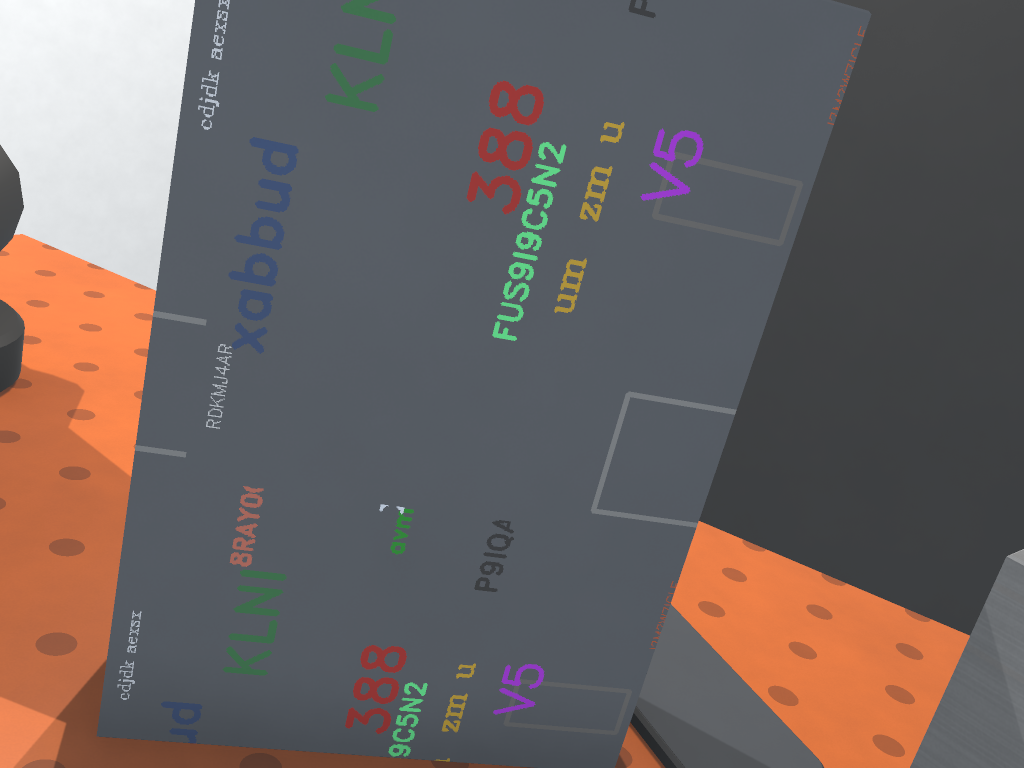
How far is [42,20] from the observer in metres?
2.599

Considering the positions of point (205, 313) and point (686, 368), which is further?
point (686, 368)

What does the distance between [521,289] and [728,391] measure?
0.081 metres

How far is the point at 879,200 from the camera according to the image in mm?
733

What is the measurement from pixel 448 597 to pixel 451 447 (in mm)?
57

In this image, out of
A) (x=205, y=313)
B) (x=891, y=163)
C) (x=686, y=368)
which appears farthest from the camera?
(x=891, y=163)

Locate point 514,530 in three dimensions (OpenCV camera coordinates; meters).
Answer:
(0.001, 0.050, 0.356)

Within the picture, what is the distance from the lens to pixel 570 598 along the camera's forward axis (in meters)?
0.371

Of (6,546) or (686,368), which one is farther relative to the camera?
(6,546)

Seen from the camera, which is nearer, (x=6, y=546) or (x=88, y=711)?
(x=88, y=711)

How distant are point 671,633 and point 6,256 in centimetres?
58.5

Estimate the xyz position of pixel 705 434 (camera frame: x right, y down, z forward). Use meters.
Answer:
(0.066, 0.017, 0.355)

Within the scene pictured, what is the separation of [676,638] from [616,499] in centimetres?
16.4

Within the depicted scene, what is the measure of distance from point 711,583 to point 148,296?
1.545ft

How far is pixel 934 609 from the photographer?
30.51 inches

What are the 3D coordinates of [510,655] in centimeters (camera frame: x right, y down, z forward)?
(-0.1, 9.8, 37.5)

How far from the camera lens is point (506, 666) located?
0.377 meters

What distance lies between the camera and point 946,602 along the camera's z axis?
770 millimetres

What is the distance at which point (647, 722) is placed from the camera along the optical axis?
42.9cm

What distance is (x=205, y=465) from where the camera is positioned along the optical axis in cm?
32.7

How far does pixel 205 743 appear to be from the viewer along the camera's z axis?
366mm

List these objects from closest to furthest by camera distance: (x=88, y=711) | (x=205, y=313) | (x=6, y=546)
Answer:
(x=205, y=313), (x=88, y=711), (x=6, y=546)

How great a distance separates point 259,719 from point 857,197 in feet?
1.834
